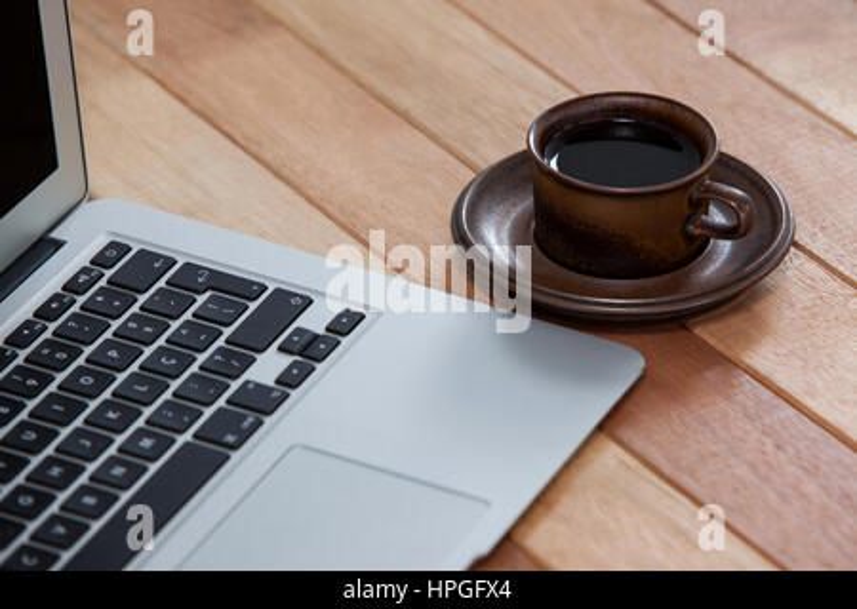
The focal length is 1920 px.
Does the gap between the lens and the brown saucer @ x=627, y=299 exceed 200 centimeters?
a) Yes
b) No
b) No
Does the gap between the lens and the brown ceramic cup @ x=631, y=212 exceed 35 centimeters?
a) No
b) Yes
b) Yes
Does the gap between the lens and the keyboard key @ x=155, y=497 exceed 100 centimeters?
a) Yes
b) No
b) No
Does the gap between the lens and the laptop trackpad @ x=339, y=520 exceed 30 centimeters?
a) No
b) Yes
b) Yes
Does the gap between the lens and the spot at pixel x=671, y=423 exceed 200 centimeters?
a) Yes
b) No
b) No
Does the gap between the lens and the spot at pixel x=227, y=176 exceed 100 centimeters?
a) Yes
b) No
b) No
